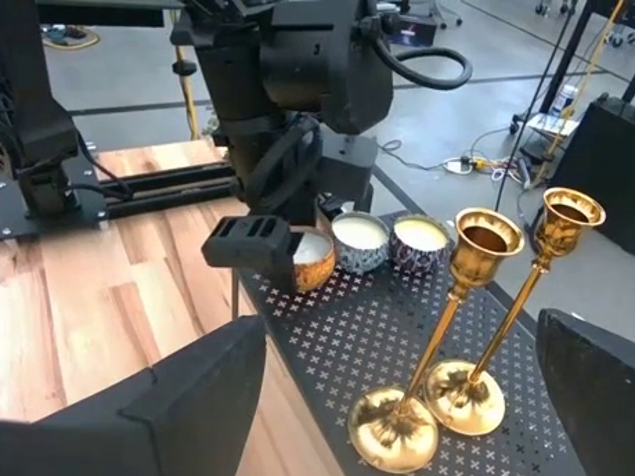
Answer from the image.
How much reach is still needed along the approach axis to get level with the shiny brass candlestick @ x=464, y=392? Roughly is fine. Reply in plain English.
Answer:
8 inches forward.
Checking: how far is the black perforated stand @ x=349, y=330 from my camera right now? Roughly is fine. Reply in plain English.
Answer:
Estimated at 16 inches.
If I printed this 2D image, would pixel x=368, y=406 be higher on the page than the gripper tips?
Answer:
No.
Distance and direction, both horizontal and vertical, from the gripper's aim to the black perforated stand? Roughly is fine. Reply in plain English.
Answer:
The offset is 1 inch left and 6 inches down.
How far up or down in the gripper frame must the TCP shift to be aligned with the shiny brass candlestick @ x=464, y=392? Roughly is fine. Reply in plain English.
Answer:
That's 7 inches down, gripper frame.
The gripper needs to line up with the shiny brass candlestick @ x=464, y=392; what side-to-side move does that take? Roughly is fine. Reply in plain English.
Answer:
My estimate is 3 inches right.
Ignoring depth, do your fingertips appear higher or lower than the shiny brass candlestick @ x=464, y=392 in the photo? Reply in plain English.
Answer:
In the photo, the fingertips appear higher than the shiny brass candlestick @ x=464, y=392.
